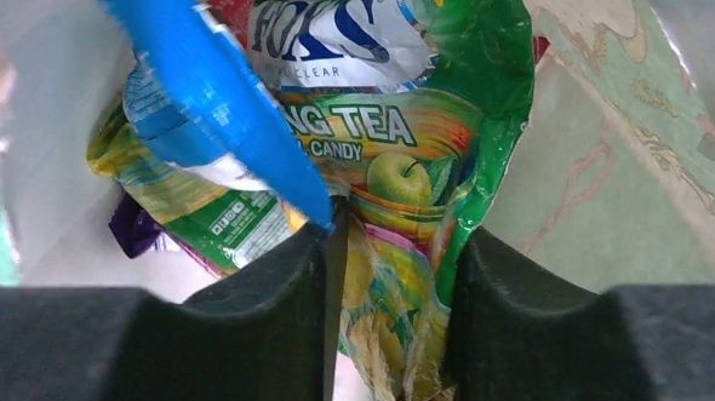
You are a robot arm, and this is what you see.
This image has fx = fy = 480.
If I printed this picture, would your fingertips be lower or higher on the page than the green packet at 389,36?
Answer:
lower
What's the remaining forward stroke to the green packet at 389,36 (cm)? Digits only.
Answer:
1.7
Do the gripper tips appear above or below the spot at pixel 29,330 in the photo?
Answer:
above
